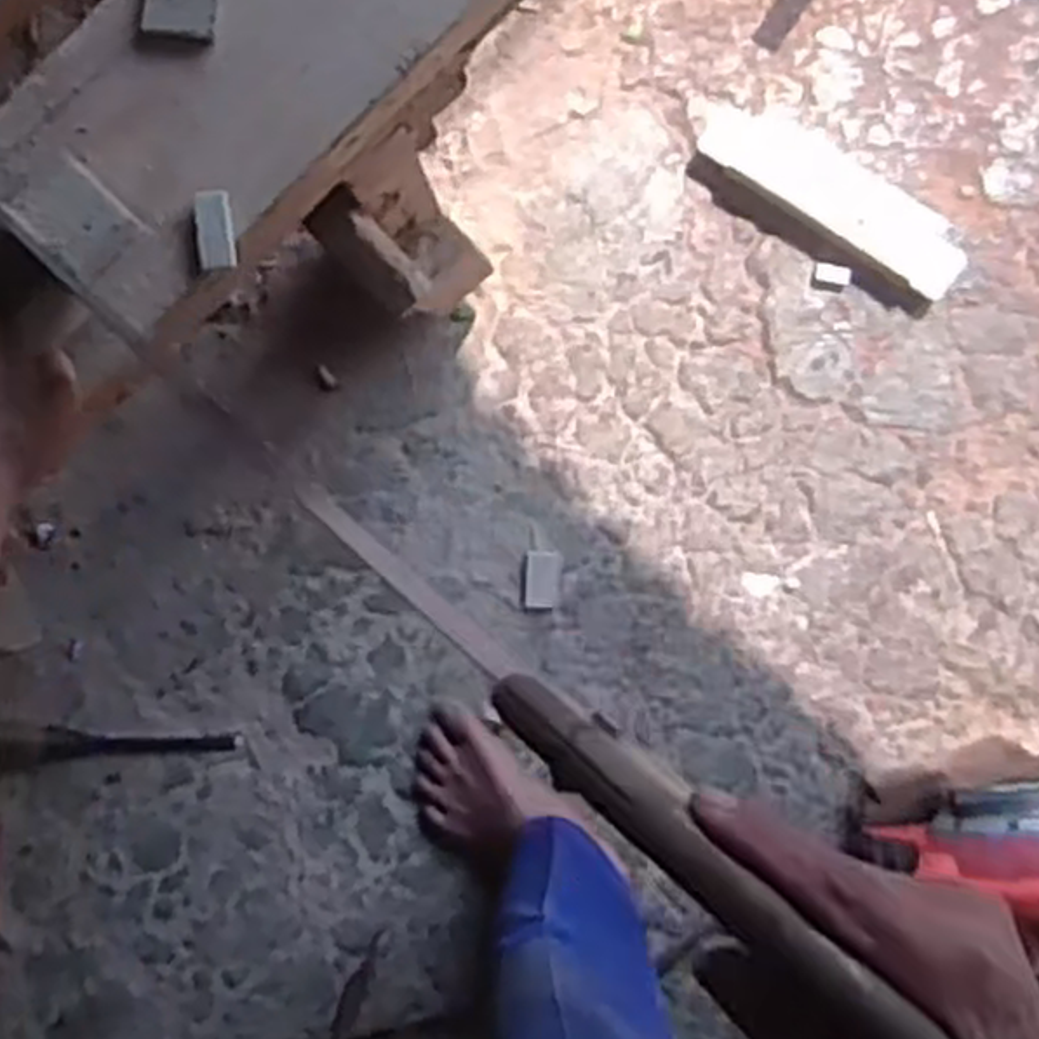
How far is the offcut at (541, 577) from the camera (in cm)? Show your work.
Opposite edges: (543, 549), (539, 612)
Physical size: about 6.3 cm
Apparent size = sqrt((543 - 539)^2 + (612 - 549)^2) = 63 px
Focal length: about 1280 px
Distance = focal length * physical size / apparent size = 1280 * 6.3 / 63 = 128.0 cm
